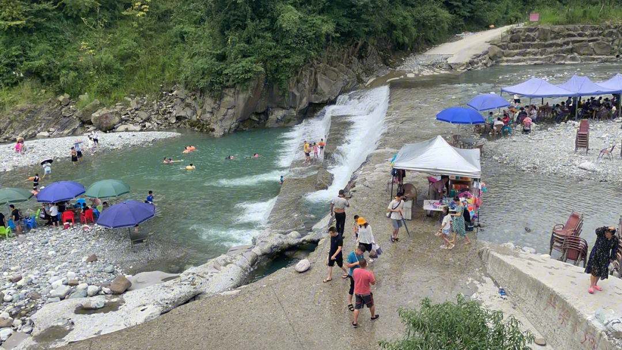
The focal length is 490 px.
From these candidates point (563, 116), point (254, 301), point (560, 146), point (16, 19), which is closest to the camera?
point (254, 301)

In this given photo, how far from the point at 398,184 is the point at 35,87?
105ft

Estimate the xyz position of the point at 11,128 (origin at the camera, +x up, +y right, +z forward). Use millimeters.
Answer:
(3149, -20362, 33156)

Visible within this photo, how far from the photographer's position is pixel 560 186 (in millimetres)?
15031

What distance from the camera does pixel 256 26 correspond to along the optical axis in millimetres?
31672

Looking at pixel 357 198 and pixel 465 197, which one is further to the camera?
pixel 357 198

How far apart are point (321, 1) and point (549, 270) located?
29174 millimetres

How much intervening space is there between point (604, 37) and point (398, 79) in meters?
17.2

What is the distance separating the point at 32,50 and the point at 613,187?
38715 millimetres

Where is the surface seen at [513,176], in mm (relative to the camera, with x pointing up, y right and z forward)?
(-47, 6649, 16031)

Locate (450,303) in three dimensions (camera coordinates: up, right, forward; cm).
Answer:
(-141, 152, 534)

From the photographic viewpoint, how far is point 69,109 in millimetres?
34875

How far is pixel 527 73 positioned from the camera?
33.6 m

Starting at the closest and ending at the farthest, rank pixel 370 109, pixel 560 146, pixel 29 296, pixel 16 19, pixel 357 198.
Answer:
pixel 29 296 → pixel 357 198 → pixel 560 146 → pixel 370 109 → pixel 16 19

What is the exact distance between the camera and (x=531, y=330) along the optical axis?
8.08m

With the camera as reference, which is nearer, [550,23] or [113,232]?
[113,232]

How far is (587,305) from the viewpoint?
24.0 ft

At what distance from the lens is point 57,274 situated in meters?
13.7

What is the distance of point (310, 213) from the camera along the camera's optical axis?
55.0ft

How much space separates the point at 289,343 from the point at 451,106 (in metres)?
19.7

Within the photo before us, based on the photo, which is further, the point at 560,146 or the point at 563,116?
the point at 563,116

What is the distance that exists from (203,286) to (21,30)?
115 feet

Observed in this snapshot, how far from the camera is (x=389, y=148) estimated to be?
64.7ft
